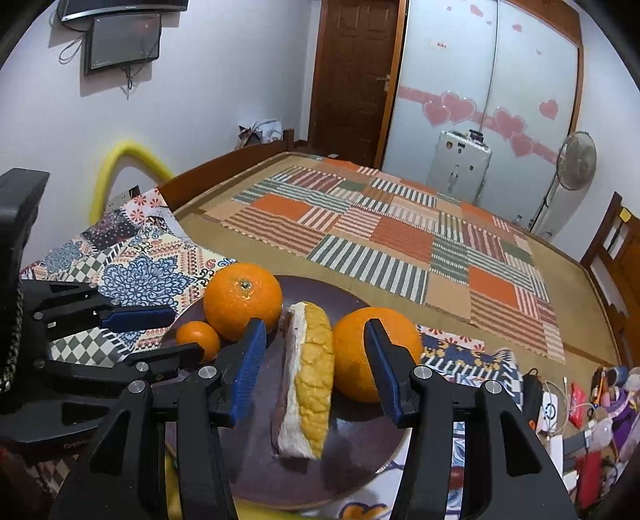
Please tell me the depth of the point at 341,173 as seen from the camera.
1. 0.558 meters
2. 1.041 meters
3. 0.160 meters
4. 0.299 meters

2

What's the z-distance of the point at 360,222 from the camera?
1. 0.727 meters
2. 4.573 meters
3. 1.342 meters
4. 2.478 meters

1

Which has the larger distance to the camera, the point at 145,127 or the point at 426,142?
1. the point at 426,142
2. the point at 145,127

1

